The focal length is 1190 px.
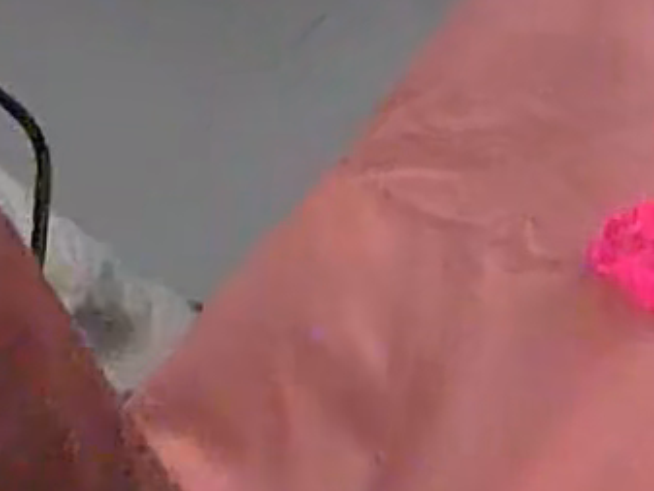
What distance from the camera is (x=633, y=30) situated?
1.794 ft

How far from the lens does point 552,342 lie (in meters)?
0.490

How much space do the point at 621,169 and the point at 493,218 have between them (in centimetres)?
6.2

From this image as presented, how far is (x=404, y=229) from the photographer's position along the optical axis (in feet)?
1.825

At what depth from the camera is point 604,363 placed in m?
0.479

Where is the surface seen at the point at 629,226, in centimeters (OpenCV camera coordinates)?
(12.7, -0.8, 48.6)

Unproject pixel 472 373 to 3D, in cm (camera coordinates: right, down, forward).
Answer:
(6.2, 5.4, 49.9)

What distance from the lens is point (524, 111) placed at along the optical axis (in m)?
0.561

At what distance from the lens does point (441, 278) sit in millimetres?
530

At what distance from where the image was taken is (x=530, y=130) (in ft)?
1.822

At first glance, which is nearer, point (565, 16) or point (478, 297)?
point (478, 297)

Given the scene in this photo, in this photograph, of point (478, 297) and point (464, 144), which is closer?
point (478, 297)

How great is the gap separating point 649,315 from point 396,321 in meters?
0.113

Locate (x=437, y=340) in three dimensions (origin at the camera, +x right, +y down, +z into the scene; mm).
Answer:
(48, 41, 512)

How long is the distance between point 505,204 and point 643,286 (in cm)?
8.4

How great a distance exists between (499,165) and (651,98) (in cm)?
7.7

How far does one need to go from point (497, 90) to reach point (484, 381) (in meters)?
0.155

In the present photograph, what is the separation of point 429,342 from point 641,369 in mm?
93

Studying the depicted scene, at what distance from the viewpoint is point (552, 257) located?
0.509 metres

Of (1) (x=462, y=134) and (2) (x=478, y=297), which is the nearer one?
(2) (x=478, y=297)

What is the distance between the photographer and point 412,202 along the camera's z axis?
563 mm
